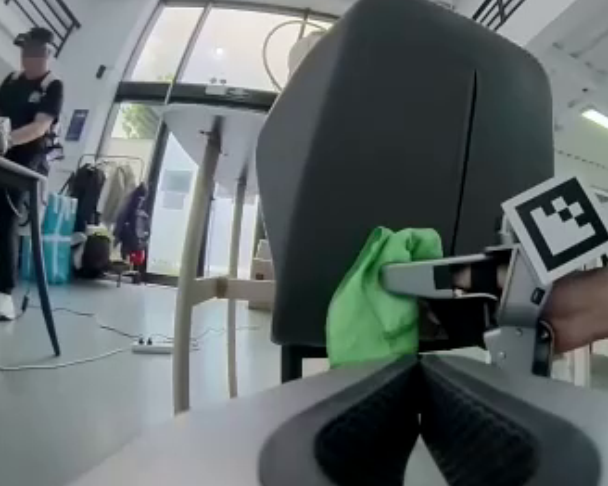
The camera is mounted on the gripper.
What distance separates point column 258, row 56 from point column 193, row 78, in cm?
101.3cm
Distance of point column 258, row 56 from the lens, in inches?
155.7in
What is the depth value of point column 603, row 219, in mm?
111mm
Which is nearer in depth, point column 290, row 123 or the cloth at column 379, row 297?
The cloth at column 379, row 297
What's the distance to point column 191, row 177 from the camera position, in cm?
380.6cm
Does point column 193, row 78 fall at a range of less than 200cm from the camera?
Nope
